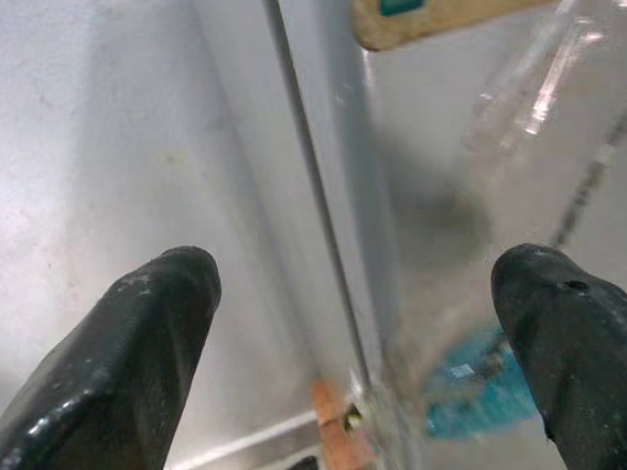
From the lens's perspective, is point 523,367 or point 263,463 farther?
point 263,463

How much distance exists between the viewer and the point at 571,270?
0.081m

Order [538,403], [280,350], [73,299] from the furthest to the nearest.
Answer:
[280,350]
[73,299]
[538,403]

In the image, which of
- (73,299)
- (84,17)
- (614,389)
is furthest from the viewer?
(73,299)

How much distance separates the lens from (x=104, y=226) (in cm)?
61.9

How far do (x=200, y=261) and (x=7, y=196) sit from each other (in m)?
0.588

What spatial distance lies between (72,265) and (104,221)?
80mm

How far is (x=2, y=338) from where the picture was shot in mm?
647

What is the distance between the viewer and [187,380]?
0.282 ft

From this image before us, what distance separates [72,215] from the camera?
59.8cm

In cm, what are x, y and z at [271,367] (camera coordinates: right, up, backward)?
(-7.7, -24.6, -83.1)

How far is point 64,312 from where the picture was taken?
0.658 m

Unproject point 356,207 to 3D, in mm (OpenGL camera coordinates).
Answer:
(14, 9, -145)

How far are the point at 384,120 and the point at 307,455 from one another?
951mm

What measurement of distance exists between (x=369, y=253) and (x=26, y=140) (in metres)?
0.543

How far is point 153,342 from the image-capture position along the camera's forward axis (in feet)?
0.225

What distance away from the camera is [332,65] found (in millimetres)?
121

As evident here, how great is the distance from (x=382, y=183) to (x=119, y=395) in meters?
0.097

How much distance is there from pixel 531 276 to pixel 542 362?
0.053 feet

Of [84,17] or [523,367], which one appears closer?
[523,367]

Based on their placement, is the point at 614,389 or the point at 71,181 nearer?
the point at 614,389

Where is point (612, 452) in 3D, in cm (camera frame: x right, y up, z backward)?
(4.3, -3.1, -6.2)

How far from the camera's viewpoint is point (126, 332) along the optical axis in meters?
0.065
